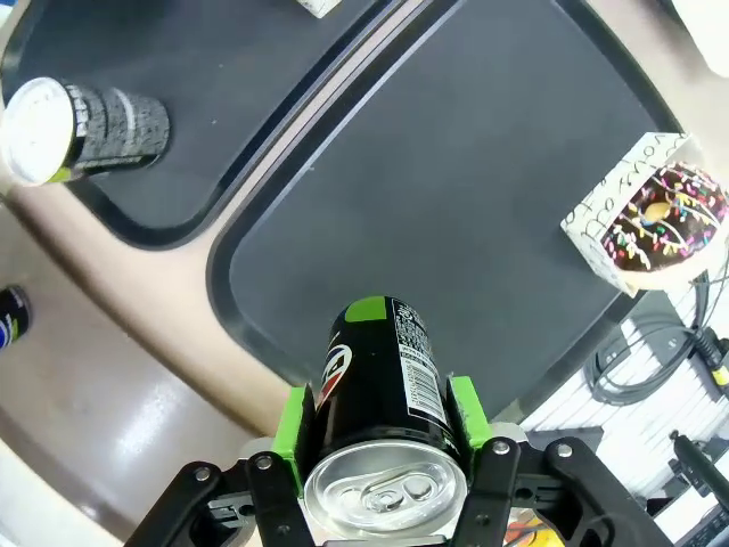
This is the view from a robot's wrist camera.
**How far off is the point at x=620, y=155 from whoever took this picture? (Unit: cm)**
25.1

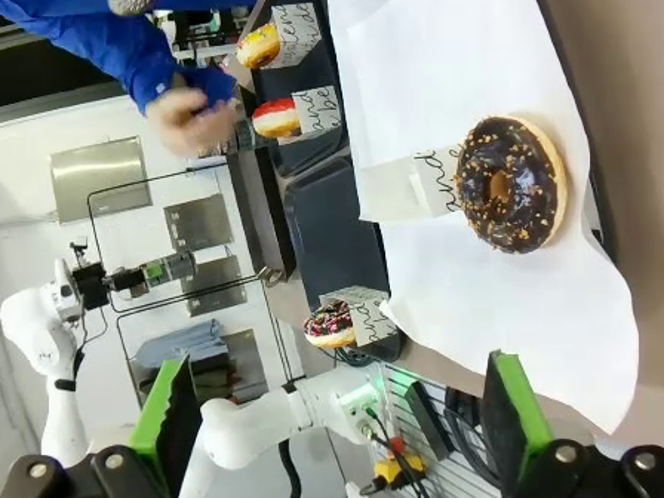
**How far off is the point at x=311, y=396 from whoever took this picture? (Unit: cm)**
105.0

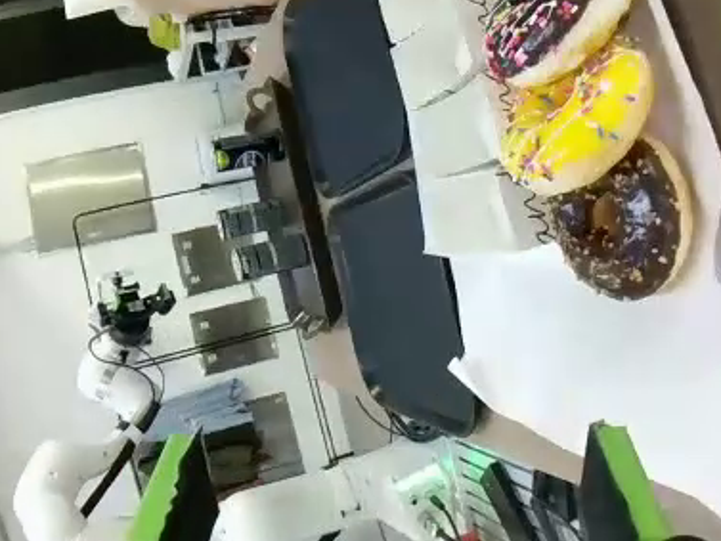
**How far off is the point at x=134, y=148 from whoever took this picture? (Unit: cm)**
285.2

